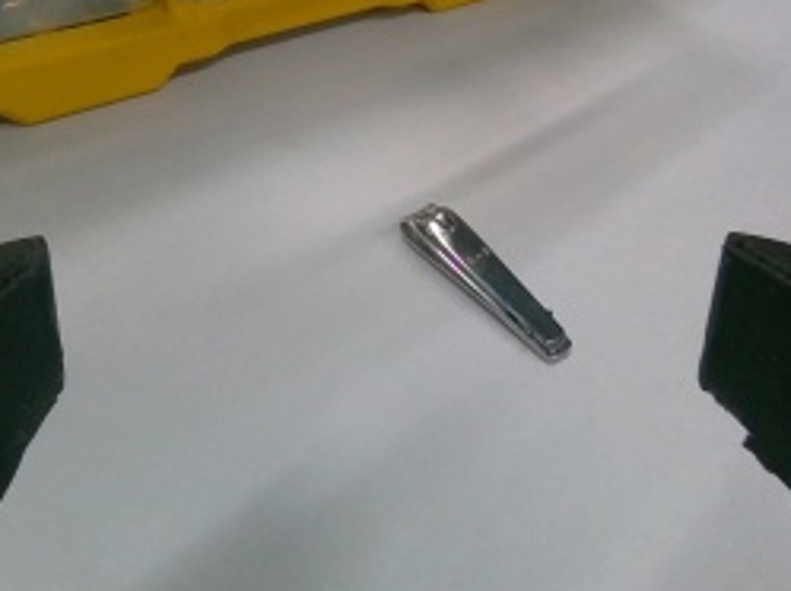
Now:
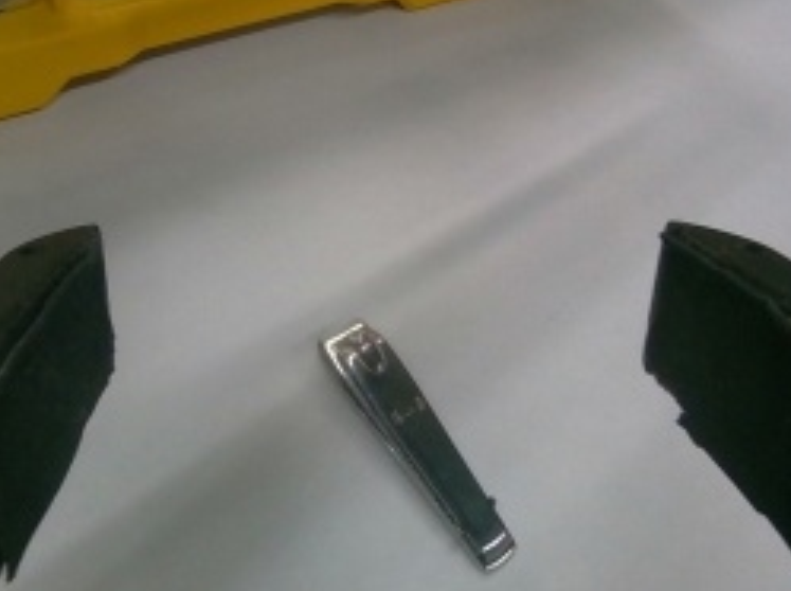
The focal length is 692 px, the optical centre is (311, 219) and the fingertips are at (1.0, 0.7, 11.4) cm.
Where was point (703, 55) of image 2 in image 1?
[686, 32]
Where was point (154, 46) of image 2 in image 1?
[241, 39]
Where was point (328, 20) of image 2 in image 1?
[371, 22]
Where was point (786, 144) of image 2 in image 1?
[765, 89]
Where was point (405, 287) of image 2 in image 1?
[458, 192]
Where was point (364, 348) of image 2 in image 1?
[439, 217]
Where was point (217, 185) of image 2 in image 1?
[299, 135]
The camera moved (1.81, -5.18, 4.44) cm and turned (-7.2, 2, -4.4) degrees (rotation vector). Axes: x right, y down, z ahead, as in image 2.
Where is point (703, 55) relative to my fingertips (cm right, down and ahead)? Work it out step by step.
In image 1: (686, 32)
Lens distortion: small
With the camera's turn undone = (686, 32) rotated by (7.2, -2, 4.4) degrees = (686, -31)
Disparity in y = -31 - 55 = -86 px
Pixels from centre = -31 - 219 = -250 px
Depth = (focal length * move down - pixels from centre * move ahead) / disparity = (692 * (-5.18) - (-250) * 4.44) / (-86) = (-3584.56 - (-1110)) / (-86) = -2474.56 / (-86) = 28.8 cm
Right of the camera ~ 16.5 cm
Down from the camera ~ -6.9 cm
From the fingertips = (right, down, depth) - fingertips = (16.5, -6.9, 28.8) - (1.0, 0.7, 11.4) = (15.5, -7.6, 17.4) cm
Between the fingers? no
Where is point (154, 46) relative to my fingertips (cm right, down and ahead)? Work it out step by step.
In image 1: (241, 39)
Lens distortion: small
With the camera's turn undone = (241, 39) rotated by (7.2, -2, 4.4) degrees = (231, -64)
Disparity in y = -64 - 46 = -110 px
Pixels from centre = -64 - 219 = -283 px
Depth = (focal length * move down - pixels from centre * move ahead) / disparity = (692 * (-5.18) - (-283) * 4.44) / (-110) = (-3584.56 - (-1256.52)) / (-110) = -2328.04 / (-110) = 21.2 cm
Right of the camera = (x - centre x) * depth / focal length = (154 - 311) * 21.2 / 692 = -4.8 cm
Down from the camera = (y - centre y) * depth / focal length = (46 - 219) * 21.2 / 692 = -5.3 cm
From the fingertips = (right, down, depth) - fingertips = (-4.8, -5.3, 21.2) - (1.0, 0.7, 11.4) = (-5.8, -6.0, 9.8) cm
Between the fingers? no
